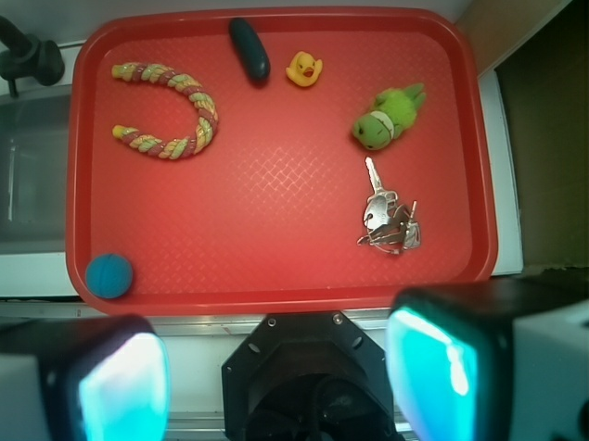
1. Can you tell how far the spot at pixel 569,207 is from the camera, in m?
0.261
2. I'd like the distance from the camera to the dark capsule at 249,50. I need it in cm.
29.2
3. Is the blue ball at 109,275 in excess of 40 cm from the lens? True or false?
False
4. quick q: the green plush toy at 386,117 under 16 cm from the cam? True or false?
False
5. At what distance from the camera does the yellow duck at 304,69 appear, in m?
0.295
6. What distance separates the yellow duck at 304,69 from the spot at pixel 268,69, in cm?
3.5
